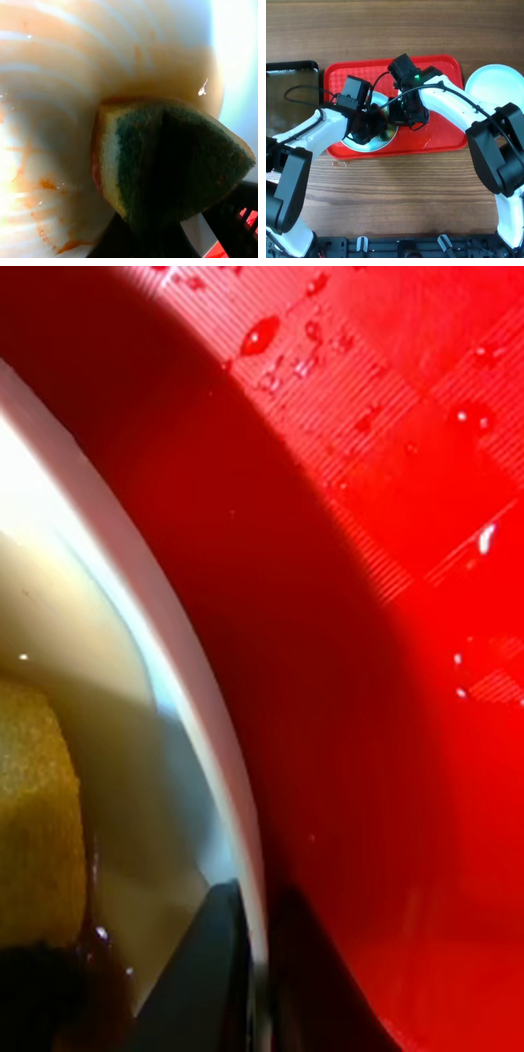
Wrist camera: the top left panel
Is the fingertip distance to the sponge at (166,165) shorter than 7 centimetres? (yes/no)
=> Yes.
